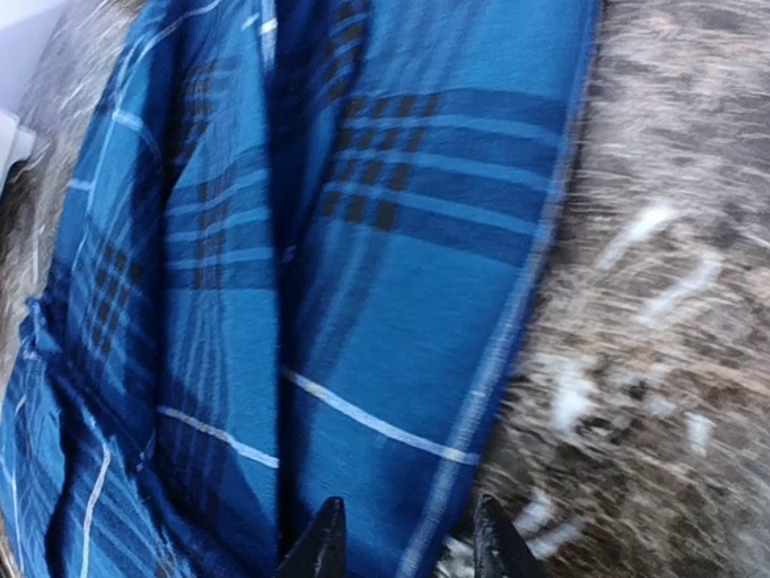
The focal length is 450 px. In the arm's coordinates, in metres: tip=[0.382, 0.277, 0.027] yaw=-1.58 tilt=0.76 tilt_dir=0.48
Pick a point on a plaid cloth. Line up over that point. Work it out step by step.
Plaid cloth: pixel (276, 322)
Going straight down, the gripper lands at: (418, 510)
Gap right in the image ≈ -0.032 m
Gap up in the image ≈ 0.046 m
Image right, in the arm's axes = (cos(yaw), sin(yaw)) = (cos(-1.58), sin(-1.58)) = (-0.009, -1.000)
Image up, in the arm's axes = (-sin(yaw), cos(yaw)) = (1.000, -0.009)
Move = gap right * image right + gap up * image up = -0.032 * (-0.009, -1.000) + 0.046 * (1.000, -0.009) = (0.046, 0.032) m
New position = tip + move = (0.382, 0.277) + (0.046, 0.032) = (0.428, 0.309) m
Length of the move = sqrt(0.046^2 + 0.032^2) = 0.056 m
Already lined up (within 0.02 m)? 0.056 >= 0.02, so no
